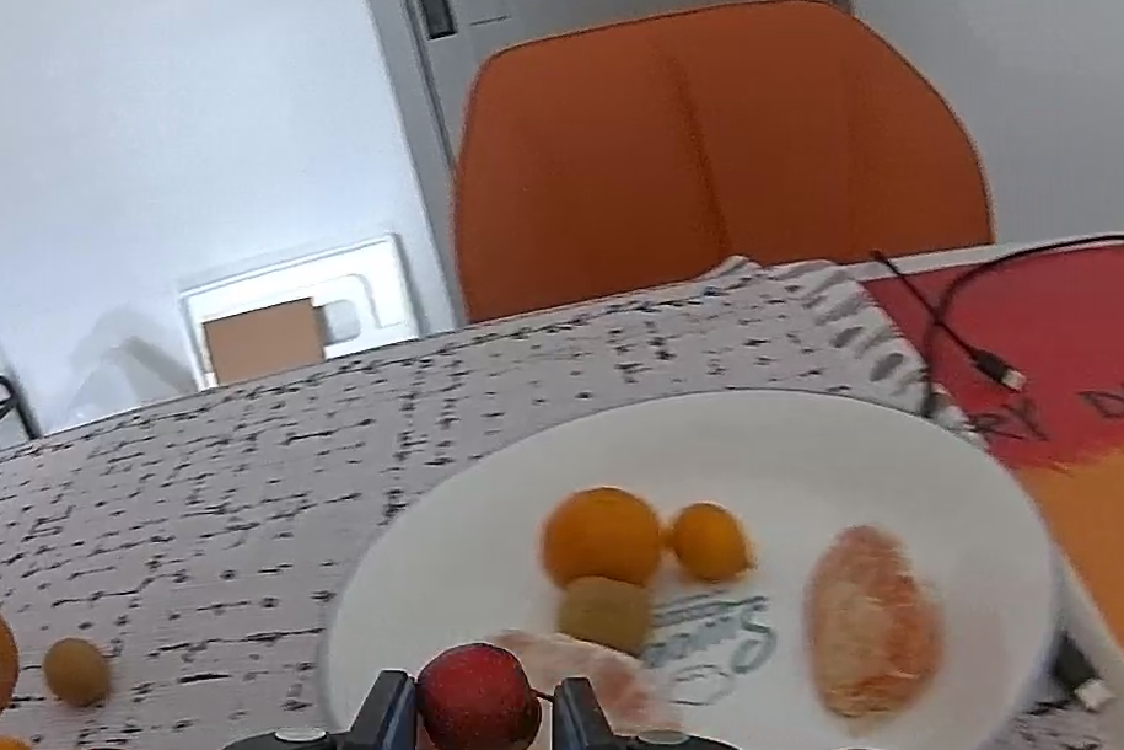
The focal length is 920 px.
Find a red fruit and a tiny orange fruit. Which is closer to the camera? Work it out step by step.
Red fruit: at (474, 698), depth ≈ 12.6 cm
Tiny orange fruit: at (706, 537), depth ≈ 28.4 cm
Compare the depths: 12.6 < 28.4
Closer to the camera: red fruit
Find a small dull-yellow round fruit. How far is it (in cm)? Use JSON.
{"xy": [79, 671], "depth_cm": 31.3}
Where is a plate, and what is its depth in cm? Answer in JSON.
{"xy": [802, 466], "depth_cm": 30.3}
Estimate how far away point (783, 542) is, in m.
0.293
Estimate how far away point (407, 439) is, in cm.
44.5
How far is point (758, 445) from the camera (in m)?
0.314
